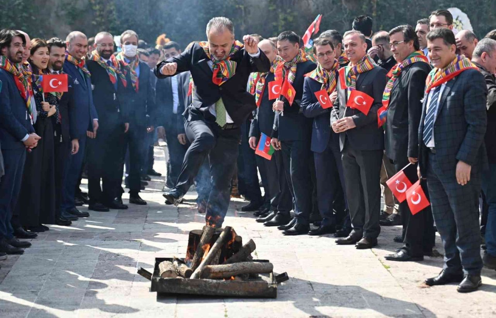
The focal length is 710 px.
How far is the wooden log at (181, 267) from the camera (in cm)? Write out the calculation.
Opposite edges: (172, 261), (190, 276)
True span ≈ 19.7 cm
Apparent span = sqrt((190 - 172)^2 + (276 - 261)^2) = 23 px
Depth = focal length * true span / apparent span = 710 * 19.7 / 23 = 608.1 cm
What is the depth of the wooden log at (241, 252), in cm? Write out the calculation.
Opposite edges: (225, 263), (253, 239)
True span ≈ 32.6 cm
Apparent span = sqrt((253 - 225)^2 + (263 - 239)^2) = 37 px
Depth = focal length * true span / apparent span = 710 * 32.6 / 37 = 625.6 cm
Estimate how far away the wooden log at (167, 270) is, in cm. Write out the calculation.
Opposite edges: (159, 274), (178, 275)
True span ≈ 16.1 cm
Apparent span = sqrt((178 - 159)^2 + (275 - 274)^2) = 19 px
Depth = focal length * true span / apparent span = 710 * 16.1 / 19 = 601.6 cm
